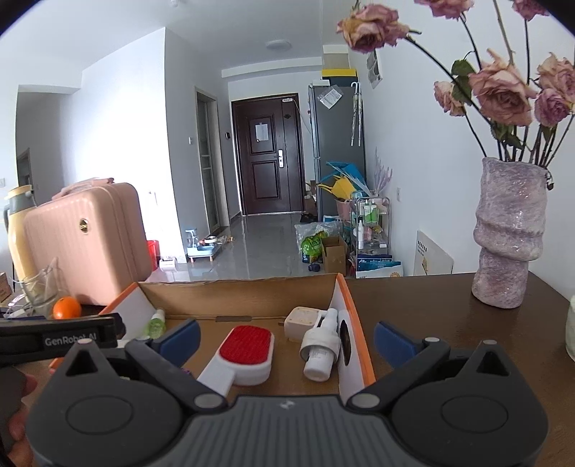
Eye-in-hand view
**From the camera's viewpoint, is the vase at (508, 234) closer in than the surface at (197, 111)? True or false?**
true

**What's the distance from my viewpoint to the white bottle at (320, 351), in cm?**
28 cm

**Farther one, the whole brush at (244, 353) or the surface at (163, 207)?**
the surface at (163, 207)

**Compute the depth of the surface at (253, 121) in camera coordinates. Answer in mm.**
4179 mm

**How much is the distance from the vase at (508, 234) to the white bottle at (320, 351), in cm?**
33 cm

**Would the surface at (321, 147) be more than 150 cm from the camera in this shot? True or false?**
true

